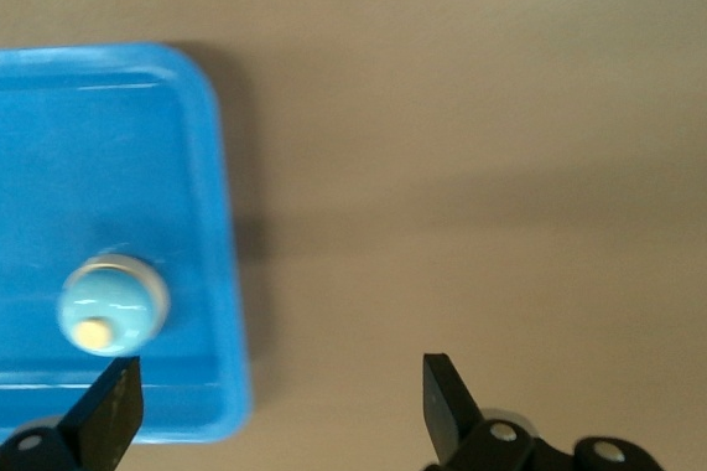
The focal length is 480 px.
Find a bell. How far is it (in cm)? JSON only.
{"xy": [114, 309], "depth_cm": 28.6}
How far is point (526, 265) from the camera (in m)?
0.307
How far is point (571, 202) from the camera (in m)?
0.292
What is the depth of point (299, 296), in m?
0.321
